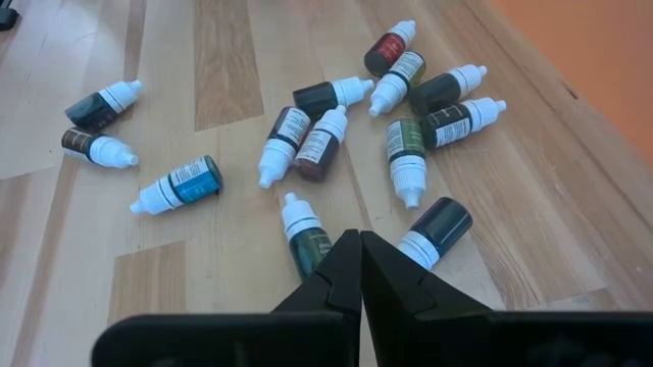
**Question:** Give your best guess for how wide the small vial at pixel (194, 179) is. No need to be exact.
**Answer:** 17 mm

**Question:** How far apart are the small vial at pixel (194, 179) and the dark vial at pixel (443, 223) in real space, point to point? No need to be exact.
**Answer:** 124 mm

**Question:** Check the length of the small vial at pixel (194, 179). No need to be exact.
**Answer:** 49 mm

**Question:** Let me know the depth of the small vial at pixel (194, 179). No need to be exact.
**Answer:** 172 mm

